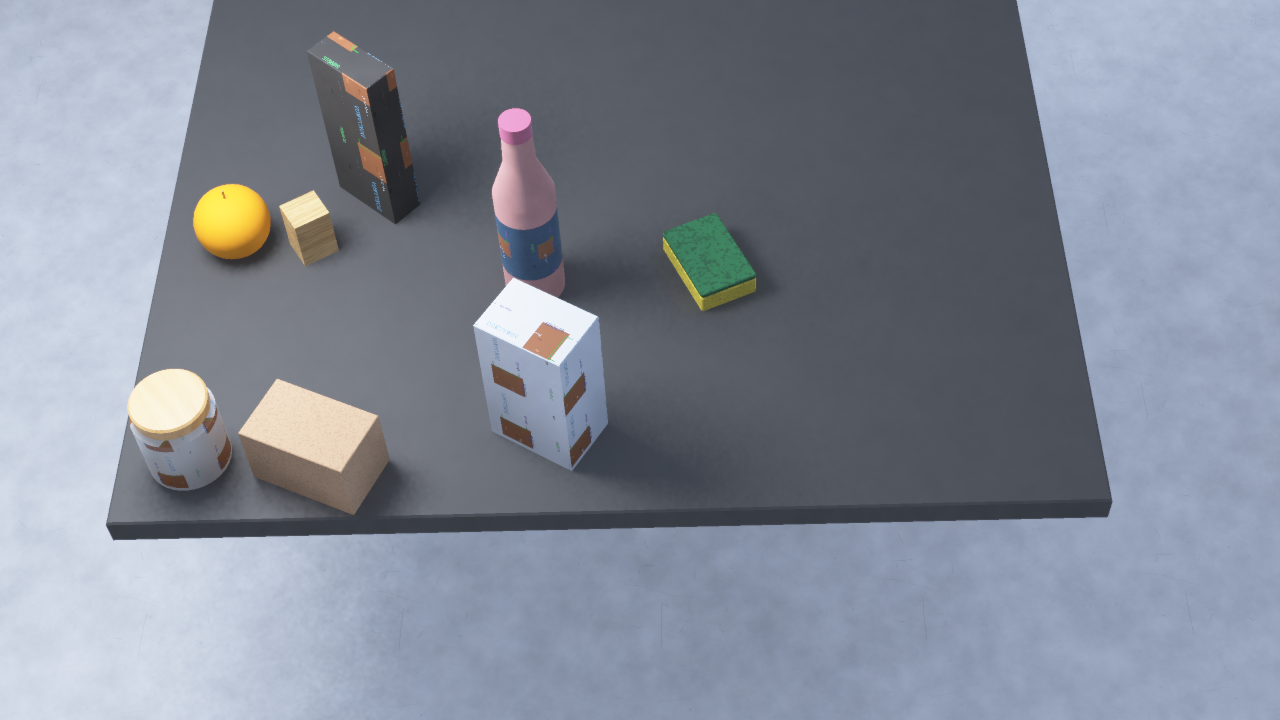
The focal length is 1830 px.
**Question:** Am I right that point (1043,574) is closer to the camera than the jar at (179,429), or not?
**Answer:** no

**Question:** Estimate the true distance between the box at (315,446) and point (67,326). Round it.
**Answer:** roughly 1.2 meters

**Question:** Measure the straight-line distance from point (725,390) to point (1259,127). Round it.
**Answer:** roughly 1.5 meters

